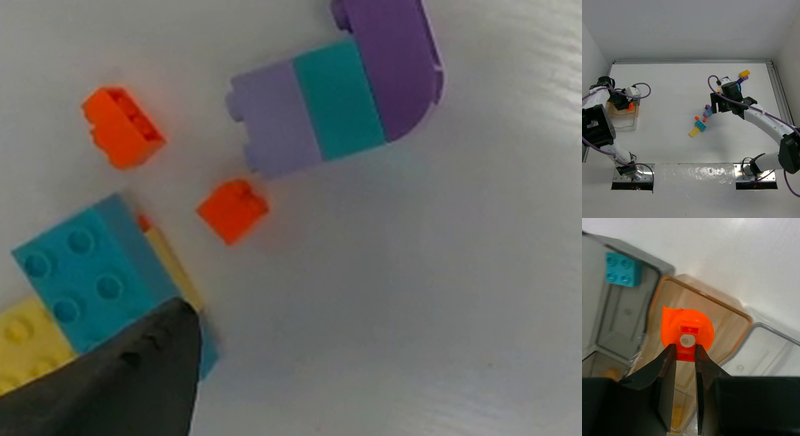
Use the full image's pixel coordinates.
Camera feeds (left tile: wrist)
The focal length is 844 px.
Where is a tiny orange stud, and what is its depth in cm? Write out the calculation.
Pixel: (232, 208)
Edges: (213, 229), (254, 189)
Size in pixels = sqrt((254 - 213)^2 + (229 - 189)^2) = 57 px
Real size: about 1.8 cm
Distance from the camera = focal length * real size / size in pixels = 844 * 1.8 / 57 = 26.7 cm
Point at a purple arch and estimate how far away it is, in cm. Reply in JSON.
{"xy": [386, 22], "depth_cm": 23.3}
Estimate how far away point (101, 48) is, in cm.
27.4
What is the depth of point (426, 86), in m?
0.234
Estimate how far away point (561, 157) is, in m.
0.262
